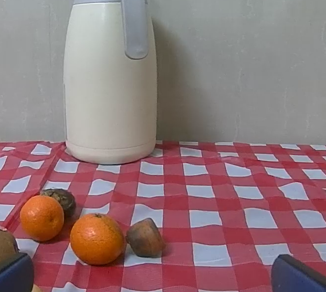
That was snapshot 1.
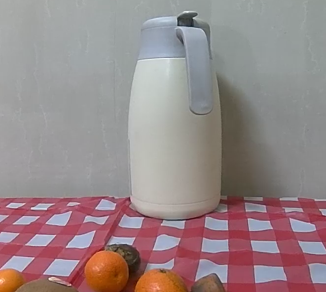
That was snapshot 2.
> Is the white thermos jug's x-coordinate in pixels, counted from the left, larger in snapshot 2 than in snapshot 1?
yes
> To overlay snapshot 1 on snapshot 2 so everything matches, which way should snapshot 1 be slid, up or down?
down
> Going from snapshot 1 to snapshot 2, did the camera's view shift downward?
no
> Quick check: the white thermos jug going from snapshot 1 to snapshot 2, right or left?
right
